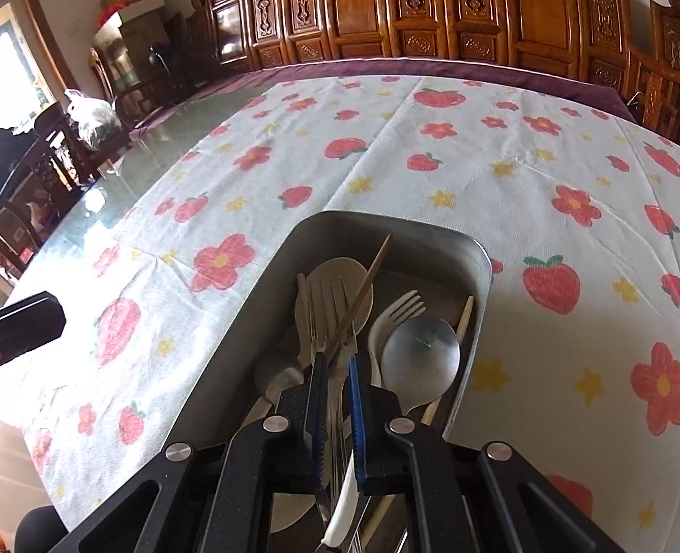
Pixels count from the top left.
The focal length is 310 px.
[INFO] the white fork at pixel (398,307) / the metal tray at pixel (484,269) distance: 0.06 m
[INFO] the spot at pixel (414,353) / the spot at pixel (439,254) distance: 0.06 m
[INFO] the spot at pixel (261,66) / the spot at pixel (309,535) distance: 1.67 m
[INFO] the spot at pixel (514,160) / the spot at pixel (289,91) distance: 0.47 m
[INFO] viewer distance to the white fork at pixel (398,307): 0.19 m
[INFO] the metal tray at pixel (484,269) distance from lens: 0.16 m
